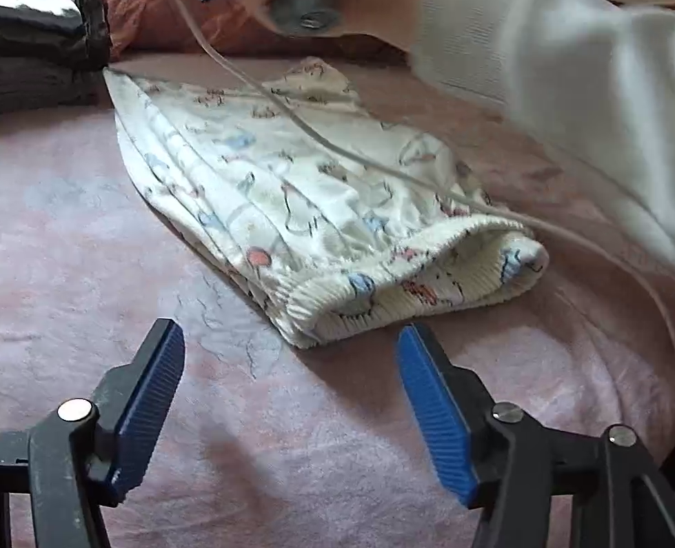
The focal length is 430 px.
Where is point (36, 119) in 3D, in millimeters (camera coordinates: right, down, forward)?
(-309, -152, 335)

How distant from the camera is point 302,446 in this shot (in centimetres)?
12.2

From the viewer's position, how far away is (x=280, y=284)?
150 mm

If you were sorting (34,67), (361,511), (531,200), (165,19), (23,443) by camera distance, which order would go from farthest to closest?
(165,19) → (34,67) → (531,200) → (361,511) → (23,443)

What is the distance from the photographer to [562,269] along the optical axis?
22.4 cm

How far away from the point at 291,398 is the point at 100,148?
27.0cm

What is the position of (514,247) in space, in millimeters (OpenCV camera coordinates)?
(80, -10, 179)

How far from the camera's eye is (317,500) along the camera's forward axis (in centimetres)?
10.9

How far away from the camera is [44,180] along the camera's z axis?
0.232 m

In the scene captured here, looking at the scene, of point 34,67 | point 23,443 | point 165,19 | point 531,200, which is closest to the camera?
point 23,443

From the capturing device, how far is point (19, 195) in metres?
0.210

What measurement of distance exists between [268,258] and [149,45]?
0.797m

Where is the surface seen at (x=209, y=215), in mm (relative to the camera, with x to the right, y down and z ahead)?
(-62, -28, 199)

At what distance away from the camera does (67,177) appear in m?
0.243

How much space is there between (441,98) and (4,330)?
26.02 inches

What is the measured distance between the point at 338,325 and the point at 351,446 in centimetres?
4.4

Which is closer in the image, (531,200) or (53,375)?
(53,375)

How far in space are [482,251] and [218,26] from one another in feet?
2.438

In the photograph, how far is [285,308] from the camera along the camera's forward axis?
5.87 inches

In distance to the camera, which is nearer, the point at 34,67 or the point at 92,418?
the point at 92,418

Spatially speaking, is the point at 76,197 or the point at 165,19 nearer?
the point at 76,197

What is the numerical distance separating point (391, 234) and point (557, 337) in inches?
3.70

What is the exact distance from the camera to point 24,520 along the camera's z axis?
3.09 inches
